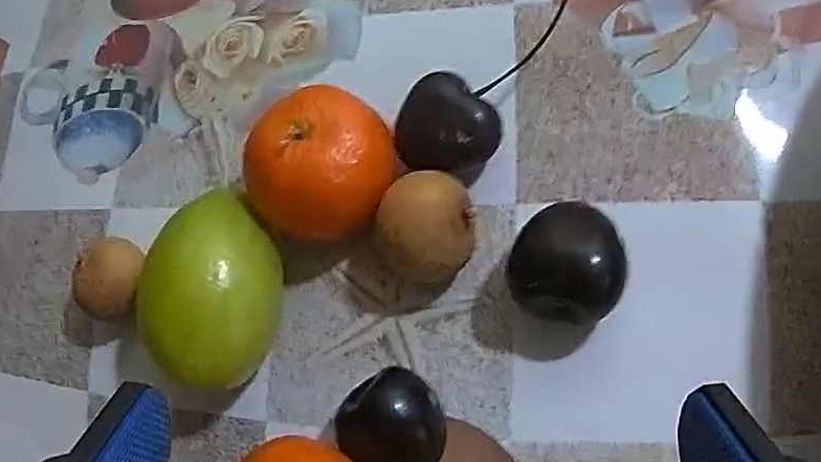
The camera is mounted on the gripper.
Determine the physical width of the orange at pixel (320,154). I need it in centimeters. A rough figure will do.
4 cm
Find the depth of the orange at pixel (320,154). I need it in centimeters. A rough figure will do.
15 cm
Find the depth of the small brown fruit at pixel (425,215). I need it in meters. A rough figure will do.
0.15 m
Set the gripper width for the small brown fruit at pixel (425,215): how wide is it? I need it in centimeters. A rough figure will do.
2 cm
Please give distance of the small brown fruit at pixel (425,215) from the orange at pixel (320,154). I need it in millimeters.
29 mm
